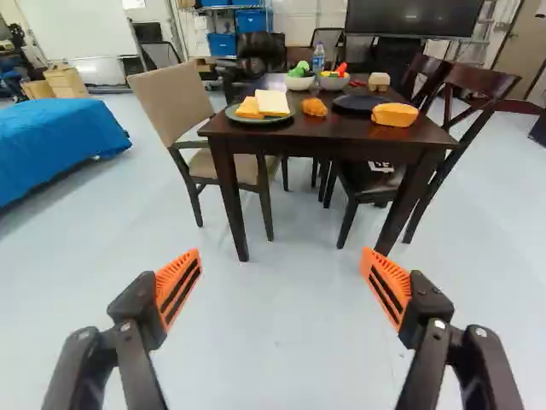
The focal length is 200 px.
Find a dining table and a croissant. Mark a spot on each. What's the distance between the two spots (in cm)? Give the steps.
Dining table: at (294, 131), depth ~ 63.8 cm
Croissant: at (315, 108), depth ~ 74.3 cm
Difference across the image ~ 15.4 cm
Depth difference = 74.3 - 63.8 = 10.5 cm
Distance = sqrt(difference across the image**2 + depth difference**2) = sqrt(15.4**2 + 10.5**2) = 18.6 cm
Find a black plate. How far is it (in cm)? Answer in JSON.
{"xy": [358, 104], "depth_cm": 85.3}
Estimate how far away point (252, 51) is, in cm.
286.1
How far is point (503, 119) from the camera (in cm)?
296.7
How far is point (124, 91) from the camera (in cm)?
432.8
